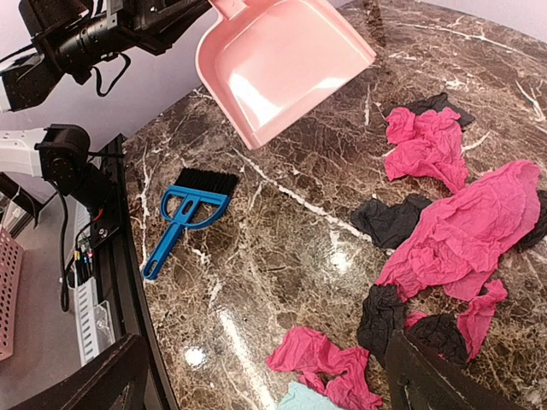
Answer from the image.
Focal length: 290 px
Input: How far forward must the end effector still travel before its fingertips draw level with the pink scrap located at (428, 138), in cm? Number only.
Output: 19.6
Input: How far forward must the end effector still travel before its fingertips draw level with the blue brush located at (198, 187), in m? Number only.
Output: 0.272
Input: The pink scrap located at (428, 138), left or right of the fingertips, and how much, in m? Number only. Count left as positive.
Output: -0.160
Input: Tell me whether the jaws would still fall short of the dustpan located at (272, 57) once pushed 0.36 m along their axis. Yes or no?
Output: no
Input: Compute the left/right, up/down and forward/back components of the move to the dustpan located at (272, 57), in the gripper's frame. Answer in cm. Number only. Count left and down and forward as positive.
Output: (-0.5, -10.4, 22.2)
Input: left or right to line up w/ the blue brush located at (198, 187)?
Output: left
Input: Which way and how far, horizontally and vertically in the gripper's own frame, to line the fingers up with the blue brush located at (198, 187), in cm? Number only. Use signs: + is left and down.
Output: (8.5, 4.7)
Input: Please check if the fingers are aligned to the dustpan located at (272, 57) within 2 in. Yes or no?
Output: no
